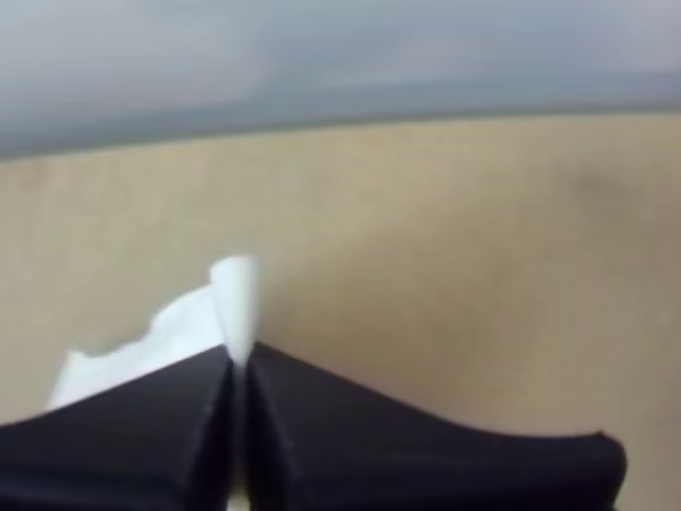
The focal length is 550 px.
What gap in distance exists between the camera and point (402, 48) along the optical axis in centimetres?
27.6

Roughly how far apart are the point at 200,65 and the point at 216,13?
0.125 ft

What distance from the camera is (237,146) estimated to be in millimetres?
263

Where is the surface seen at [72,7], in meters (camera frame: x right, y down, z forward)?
(-0.130, -0.124, 0.227)

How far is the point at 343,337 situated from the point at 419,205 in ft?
0.22

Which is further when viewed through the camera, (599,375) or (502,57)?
(502,57)

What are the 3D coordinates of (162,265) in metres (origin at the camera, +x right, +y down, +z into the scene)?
(-0.081, 0.005, 0.240)

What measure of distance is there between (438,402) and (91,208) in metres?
0.19

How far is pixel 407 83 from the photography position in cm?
30.0

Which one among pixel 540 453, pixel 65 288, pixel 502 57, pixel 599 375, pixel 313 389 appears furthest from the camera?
pixel 502 57

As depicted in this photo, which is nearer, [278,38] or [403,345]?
[403,345]

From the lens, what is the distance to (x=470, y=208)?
9.38 inches

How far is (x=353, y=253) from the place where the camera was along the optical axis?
0.771 feet

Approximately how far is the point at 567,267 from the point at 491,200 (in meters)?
0.05

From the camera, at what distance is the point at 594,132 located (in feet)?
0.81

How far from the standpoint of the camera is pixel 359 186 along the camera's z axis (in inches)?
9.75

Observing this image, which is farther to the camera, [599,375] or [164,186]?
[164,186]

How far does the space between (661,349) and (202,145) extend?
0.24 metres

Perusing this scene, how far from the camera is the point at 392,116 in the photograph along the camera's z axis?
325 millimetres

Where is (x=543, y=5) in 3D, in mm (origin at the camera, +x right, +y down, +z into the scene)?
(112, -127, 252)

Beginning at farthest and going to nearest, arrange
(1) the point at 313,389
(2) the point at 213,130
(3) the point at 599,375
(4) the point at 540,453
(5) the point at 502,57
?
(2) the point at 213,130
(5) the point at 502,57
(3) the point at 599,375
(1) the point at 313,389
(4) the point at 540,453

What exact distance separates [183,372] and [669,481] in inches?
8.17

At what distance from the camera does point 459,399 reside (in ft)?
0.68
